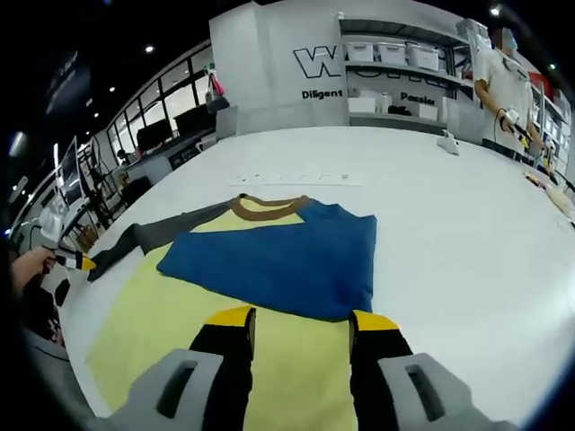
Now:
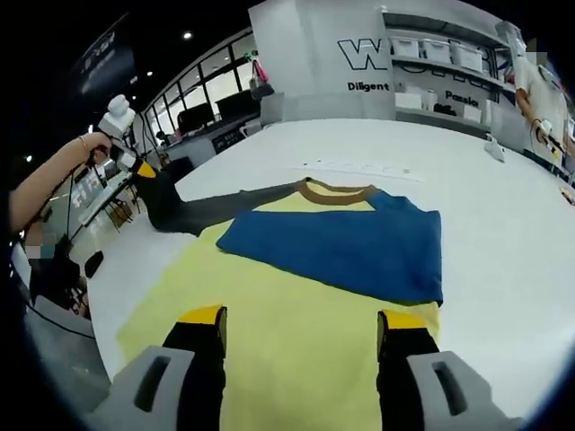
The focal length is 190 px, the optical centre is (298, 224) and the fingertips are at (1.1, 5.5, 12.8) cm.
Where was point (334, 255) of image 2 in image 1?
[262, 273]
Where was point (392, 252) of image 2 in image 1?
[317, 266]
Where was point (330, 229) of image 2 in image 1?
[257, 246]
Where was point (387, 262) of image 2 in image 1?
[314, 277]
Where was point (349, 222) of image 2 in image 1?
[277, 237]
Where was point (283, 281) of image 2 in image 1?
[214, 303]
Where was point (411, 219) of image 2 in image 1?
[342, 228]
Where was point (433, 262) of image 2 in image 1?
[363, 273]
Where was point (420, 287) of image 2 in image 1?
[346, 302]
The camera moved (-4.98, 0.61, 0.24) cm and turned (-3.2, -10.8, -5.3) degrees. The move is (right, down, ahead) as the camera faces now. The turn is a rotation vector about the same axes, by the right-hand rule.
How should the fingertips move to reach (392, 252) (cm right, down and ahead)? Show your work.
Match in image 1: (317, 266)
Lens distortion: too large to triangulate
Estimated depth: about 19.3 cm
Right of the camera: about 10.5 cm
Down from the camera: about 3.1 cm
From the fingertips = (right, down, depth) - fingertips = (10.5, 3.1, 19.3) - (1.1, 5.5, 12.8) = (9.4, -2.4, 6.5) cm
Is that point where the fingertips would close? no
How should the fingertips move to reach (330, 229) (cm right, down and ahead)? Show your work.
Match in image 1: (257, 246)
Lens distortion: small
Corrected for the turn = (257, 246) rotated by (3.2, 10.8, 5.3) degrees = (292, 233)
Parallax in x = 292 - 330 = -38 px
Pixels from centre = 292 - 298 = -6 px
Depth = (focal length * move right - pixels from centre * move ahead) / parallax = (190 * (-4.98) - (-6) * 0.24) / (-38) = (-946.2 - (-1.44)) / (-38) = -944.76 / (-38) = 24.9 cm
Right of the camera = (x - centre x) * depth / focal length = (330 - 298) * 24.9 / 190 = 4.2 cm
Down from the camera = (y - centre y) * depth / focal length = (229 - 224) * 24.9 / 190 = 0.7 cm
From the fingertips = (right, down, depth) - fingertips = (4.2, 0.7, 24.9) - (1.1, 5.5, 12.8) = (3.1, -4.8, 12.1) cm
Is that point where the fingertips would close? no
